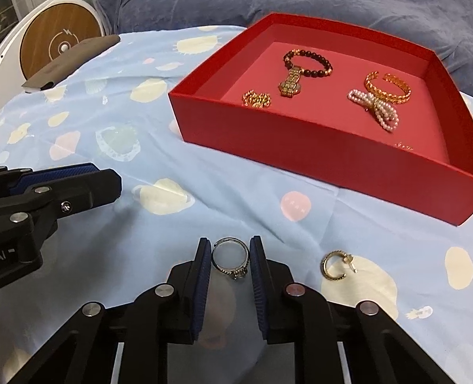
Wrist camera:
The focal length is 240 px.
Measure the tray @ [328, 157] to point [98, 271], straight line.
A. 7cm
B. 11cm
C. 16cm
C
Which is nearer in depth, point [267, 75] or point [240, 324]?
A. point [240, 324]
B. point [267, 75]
A
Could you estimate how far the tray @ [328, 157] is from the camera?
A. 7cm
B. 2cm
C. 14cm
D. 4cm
C
